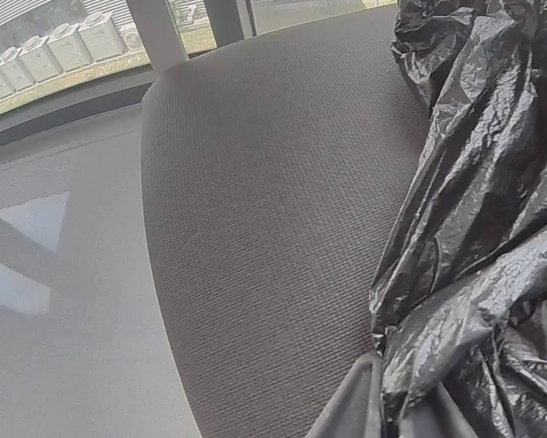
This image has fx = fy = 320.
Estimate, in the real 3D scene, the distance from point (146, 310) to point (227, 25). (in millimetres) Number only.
584
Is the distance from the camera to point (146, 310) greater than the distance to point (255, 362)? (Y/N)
Y.
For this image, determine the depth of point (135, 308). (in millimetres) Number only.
610
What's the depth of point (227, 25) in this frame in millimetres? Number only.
629
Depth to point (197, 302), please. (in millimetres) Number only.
140
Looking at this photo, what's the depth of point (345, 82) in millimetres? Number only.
166
